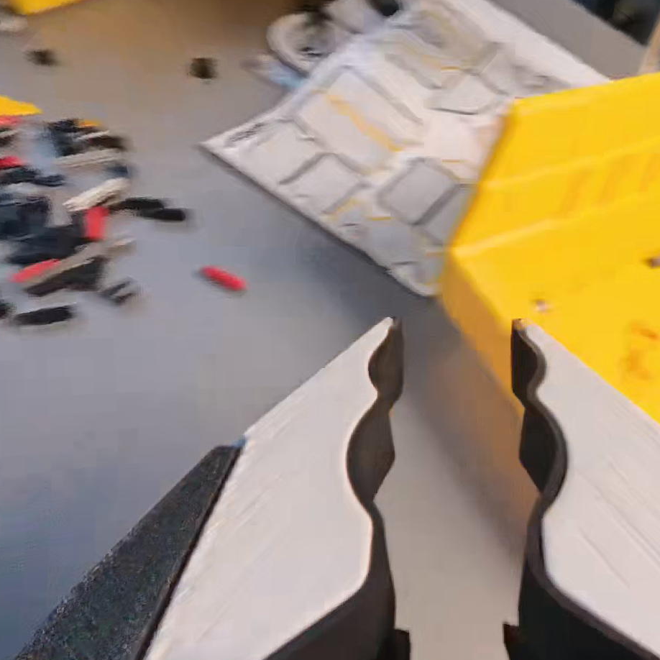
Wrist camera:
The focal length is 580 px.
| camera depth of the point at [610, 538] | 2.7 inches |
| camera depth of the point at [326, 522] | 3.2 inches |
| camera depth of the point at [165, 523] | 3.3 inches |
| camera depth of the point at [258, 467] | 3.6 inches |
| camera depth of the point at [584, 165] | 7.9 inches |
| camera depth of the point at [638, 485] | 3.0 inches |
